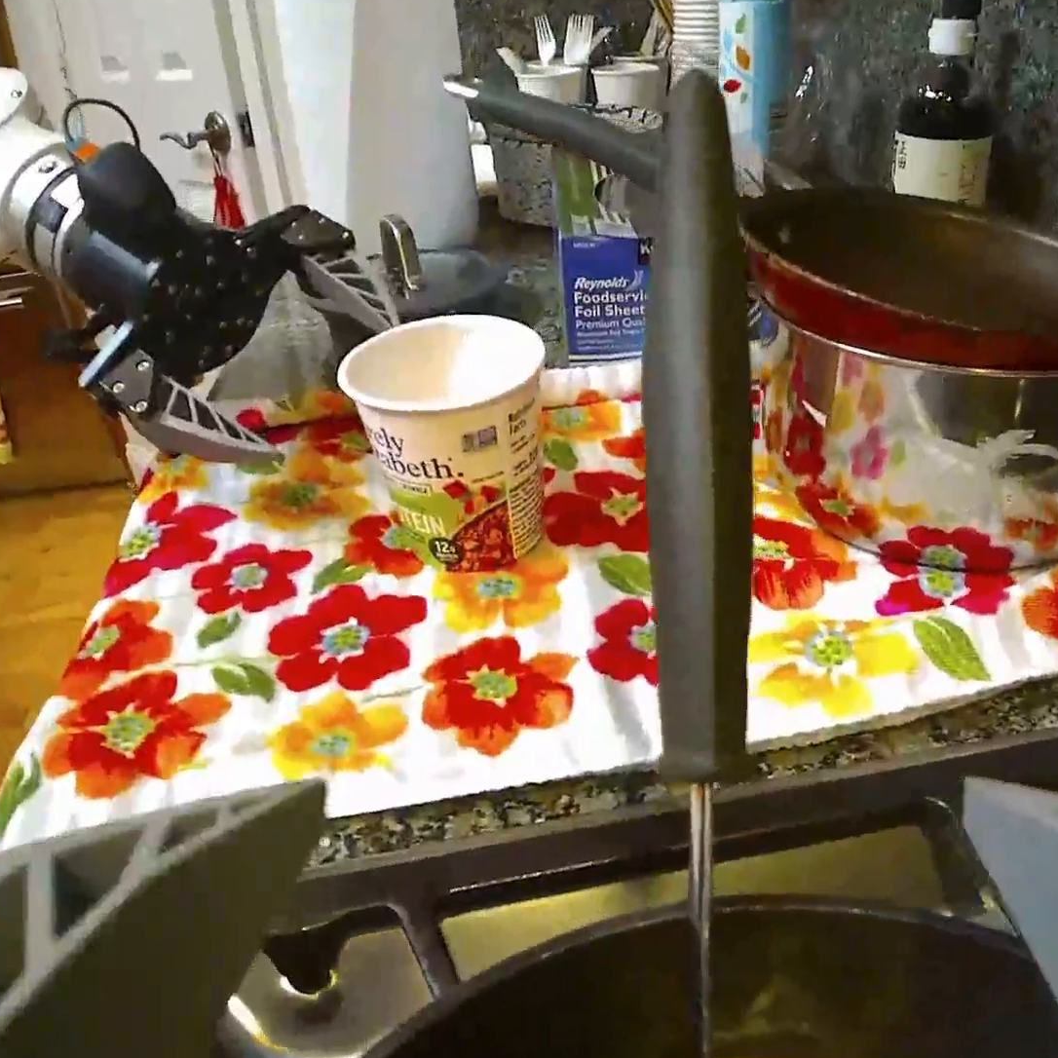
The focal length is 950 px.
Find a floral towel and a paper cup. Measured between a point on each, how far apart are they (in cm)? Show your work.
Floral towel: at (276, 639), depth ≈ 39.7 cm
Paper cup: at (458, 417), depth ≈ 38.3 cm
Offset across the image ≈ 12.3 cm
Depth offset = 39.7 − 38.3 = 1.4 cm
Distance = √(offset across the image² + depth offset²) = √(12.3² + 1.4²) = 12.4 cm
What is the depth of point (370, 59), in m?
0.718
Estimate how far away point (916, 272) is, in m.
0.499
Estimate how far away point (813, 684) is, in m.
0.360
